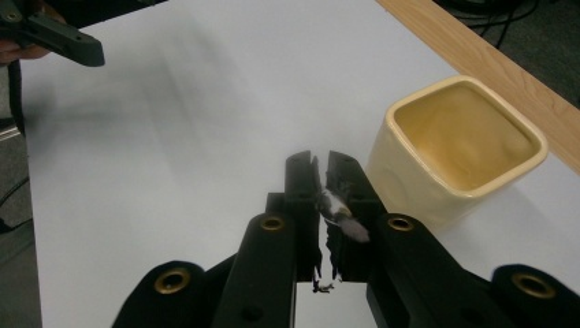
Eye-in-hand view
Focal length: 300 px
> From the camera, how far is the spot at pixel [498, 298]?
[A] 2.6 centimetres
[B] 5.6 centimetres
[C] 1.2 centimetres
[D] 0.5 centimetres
B
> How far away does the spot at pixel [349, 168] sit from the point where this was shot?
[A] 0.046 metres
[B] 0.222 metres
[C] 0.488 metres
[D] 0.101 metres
D
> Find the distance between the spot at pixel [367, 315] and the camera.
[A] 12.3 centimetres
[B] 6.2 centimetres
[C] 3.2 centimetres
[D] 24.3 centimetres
D
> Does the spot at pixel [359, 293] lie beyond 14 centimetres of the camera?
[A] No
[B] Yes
B
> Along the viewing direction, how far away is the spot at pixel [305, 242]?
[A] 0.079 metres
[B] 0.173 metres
A
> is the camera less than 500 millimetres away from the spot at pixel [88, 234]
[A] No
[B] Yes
B
